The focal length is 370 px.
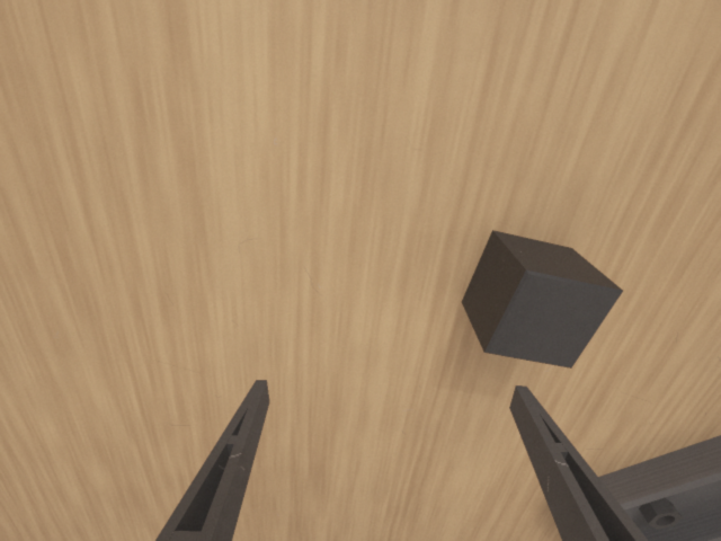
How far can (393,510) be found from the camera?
22.5cm

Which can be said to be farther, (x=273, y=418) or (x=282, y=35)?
(x=273, y=418)

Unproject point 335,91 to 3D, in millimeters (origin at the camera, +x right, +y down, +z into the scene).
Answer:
(-8, -55, 115)

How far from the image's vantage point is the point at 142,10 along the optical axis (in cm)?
10.5

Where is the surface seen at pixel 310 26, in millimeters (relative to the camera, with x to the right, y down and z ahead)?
(-14, -70, 107)

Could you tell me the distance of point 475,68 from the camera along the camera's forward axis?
113mm

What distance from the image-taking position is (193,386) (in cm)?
17.4

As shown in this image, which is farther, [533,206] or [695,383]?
[695,383]

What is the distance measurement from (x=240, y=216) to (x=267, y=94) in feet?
0.140

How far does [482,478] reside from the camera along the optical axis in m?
0.211

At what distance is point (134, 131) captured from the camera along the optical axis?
0.394 feet

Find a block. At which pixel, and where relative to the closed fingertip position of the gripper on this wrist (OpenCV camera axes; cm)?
(536, 300), offset (4.5, -3.0, -0.3)

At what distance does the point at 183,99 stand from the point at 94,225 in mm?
59

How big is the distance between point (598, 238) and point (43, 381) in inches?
9.70

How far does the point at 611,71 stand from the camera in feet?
0.373

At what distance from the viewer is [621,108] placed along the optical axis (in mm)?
119

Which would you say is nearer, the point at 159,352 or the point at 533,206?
the point at 533,206

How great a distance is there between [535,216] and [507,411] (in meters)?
0.103

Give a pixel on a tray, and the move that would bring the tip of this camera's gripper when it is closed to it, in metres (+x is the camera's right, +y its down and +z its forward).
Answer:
(674, 480), offset (0.152, 0.069, 0.074)
